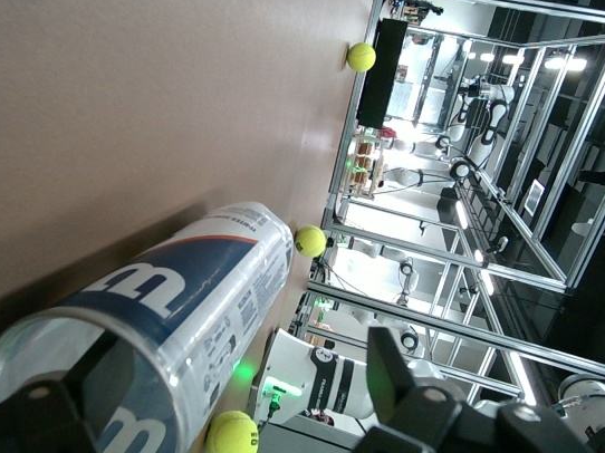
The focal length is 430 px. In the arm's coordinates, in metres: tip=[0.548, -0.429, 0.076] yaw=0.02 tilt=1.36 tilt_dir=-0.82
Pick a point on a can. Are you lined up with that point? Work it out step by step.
Can: at (174, 308)
Going straight down, the gripper lands at: (212, 341)
Offset right in the picture ~ 0.002 m
Offset up in the picture ~ 0.018 m
Picture right, in the arm's axes = (cos(yaw), sin(yaw)) = (cos(0.02), sin(0.02)) = (1.000, 0.020)
Picture up, in the arm's axes = (-sin(yaw), cos(yaw)) = (-0.020, 1.000)
Move = offset right * picture right + offset up * picture up = 0.002 * (1.000, 0.020) + 0.018 * (-0.020, 1.000) = (0.002, 0.018) m
Target = tip + move = (0.548, -0.429) + (0.002, 0.018) = (0.550, -0.411) m
Length of the move = sqrt(0.002**2 + 0.018**2) = 0.018 m
Lined up (within 0.02 m)? 0.018 < 0.02, so yes
